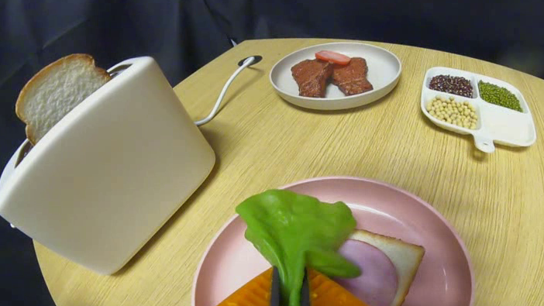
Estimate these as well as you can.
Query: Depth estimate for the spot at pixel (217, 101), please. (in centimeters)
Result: 41.4 centimeters
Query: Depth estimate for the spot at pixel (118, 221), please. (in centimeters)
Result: 20.8 centimeters
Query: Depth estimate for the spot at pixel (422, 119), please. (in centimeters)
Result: 27.0 centimeters
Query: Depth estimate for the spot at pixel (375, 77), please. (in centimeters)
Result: 35.6 centimeters
